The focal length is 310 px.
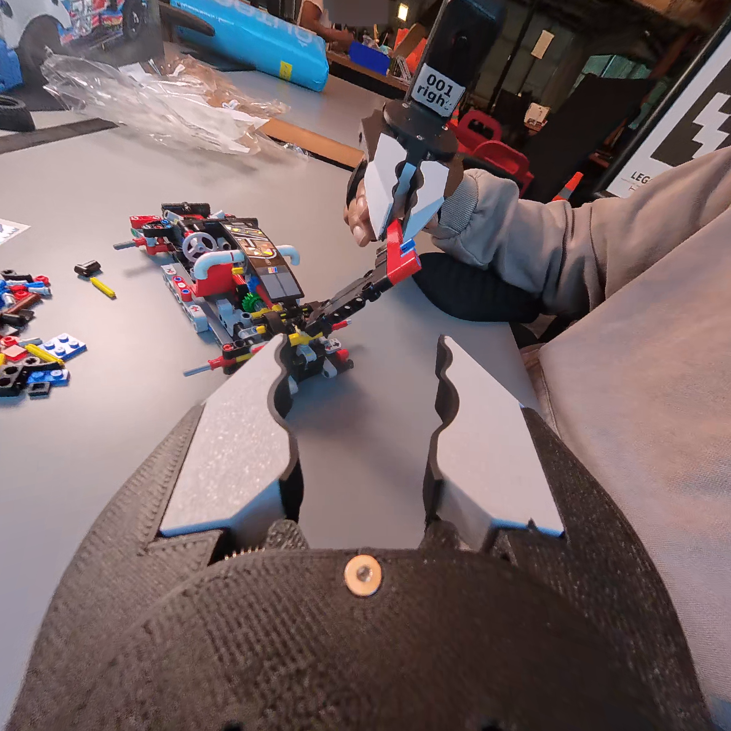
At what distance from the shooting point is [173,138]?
1.327 feet

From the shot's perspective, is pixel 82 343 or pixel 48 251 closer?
pixel 82 343

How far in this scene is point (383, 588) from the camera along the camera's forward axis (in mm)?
49

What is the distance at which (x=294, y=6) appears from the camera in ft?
6.474

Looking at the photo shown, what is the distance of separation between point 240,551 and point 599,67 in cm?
721.8

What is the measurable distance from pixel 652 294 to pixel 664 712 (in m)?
0.319

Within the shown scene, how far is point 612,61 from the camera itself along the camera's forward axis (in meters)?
4.468

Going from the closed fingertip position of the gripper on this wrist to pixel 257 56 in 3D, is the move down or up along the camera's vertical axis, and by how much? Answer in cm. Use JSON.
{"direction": "up", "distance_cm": 81.6}

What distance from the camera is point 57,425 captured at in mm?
164

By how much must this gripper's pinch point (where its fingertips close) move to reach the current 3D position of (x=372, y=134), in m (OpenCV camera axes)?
(0.006, -0.169, 0.091)

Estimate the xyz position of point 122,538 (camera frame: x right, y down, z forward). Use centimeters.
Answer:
(-4.6, 3.3, 5.8)

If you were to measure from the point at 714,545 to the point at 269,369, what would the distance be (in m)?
0.261

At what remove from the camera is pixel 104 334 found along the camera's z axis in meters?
0.209

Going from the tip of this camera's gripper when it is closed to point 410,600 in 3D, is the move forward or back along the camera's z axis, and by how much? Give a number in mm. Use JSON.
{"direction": "back", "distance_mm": 105}

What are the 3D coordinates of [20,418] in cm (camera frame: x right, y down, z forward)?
(-18.1, 2.8, 16.1)

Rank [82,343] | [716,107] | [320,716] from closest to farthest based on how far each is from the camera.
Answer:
[320,716], [82,343], [716,107]

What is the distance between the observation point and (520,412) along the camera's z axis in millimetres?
90

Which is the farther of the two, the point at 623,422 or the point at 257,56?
the point at 257,56

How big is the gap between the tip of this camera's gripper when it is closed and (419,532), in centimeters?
12.2

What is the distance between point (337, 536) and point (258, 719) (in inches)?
5.52

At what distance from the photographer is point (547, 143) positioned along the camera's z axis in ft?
3.629

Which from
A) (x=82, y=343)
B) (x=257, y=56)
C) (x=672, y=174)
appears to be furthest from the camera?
(x=257, y=56)

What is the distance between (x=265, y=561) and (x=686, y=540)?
25.3cm

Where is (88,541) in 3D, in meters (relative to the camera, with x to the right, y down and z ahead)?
(-0.053, 0.034, 0.058)

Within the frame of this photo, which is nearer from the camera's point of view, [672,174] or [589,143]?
[672,174]

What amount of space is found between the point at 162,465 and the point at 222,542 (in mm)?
27

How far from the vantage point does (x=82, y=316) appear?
0.213m
